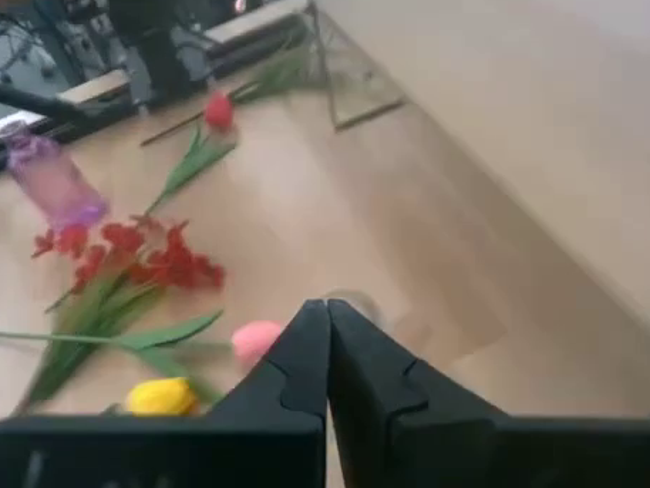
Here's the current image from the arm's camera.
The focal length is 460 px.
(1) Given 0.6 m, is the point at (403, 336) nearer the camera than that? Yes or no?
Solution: Yes
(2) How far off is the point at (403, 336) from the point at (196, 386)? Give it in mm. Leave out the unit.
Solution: 161
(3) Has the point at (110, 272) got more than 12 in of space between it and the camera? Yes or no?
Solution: Yes
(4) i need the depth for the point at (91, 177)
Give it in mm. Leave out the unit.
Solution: 575
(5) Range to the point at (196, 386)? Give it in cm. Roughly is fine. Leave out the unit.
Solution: 35
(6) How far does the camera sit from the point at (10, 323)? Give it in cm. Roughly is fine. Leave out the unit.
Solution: 43
